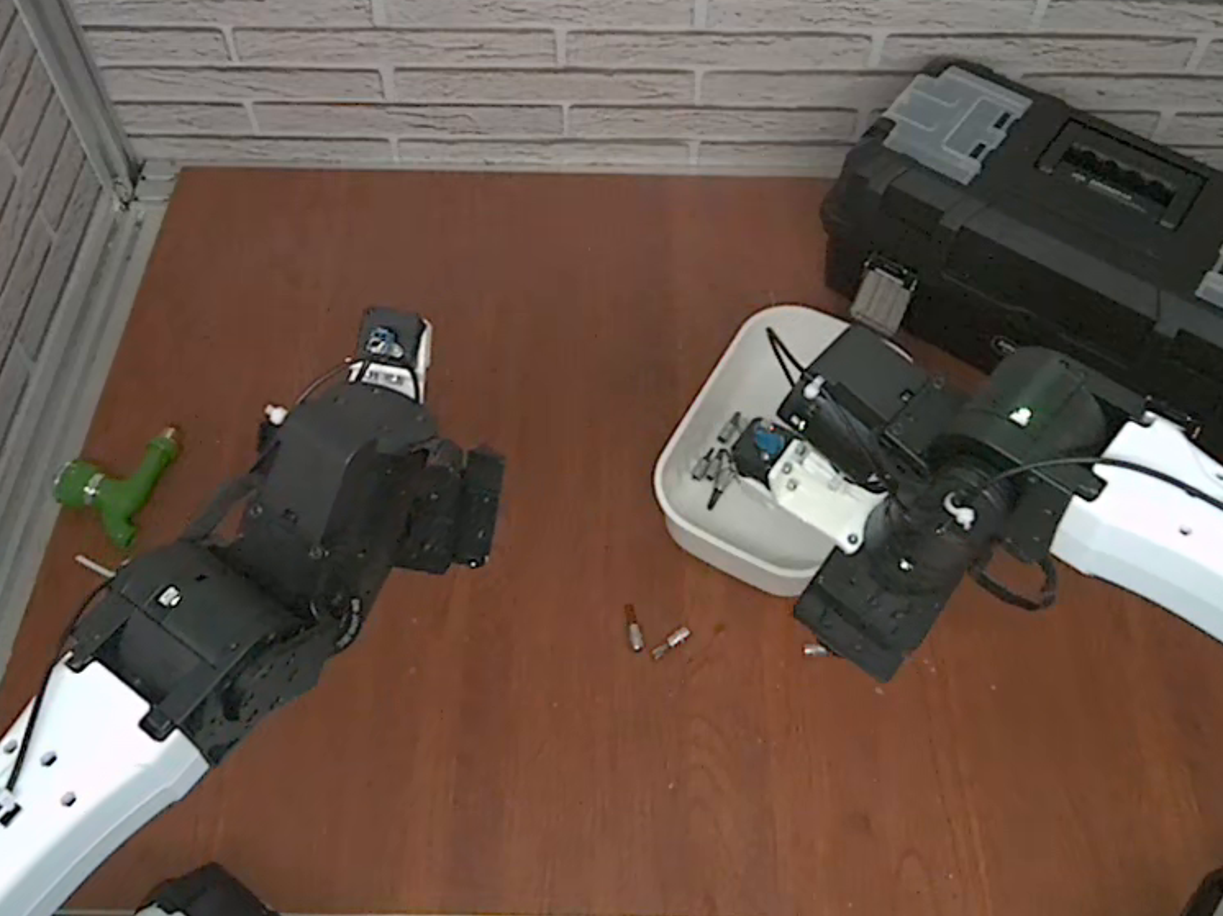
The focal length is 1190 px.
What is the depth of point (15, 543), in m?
0.985
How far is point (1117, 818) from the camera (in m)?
0.837
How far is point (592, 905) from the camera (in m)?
0.802
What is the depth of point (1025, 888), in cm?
81.1
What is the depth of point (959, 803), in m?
0.840
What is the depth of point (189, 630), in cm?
48.8
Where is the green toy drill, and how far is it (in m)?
(118, 497), 0.971 m
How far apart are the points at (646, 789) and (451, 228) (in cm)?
57.6
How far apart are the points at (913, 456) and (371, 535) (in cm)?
25.8
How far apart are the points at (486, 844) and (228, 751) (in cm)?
37.4
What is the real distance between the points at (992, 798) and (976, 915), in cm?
7.8
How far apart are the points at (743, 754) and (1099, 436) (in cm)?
46.0
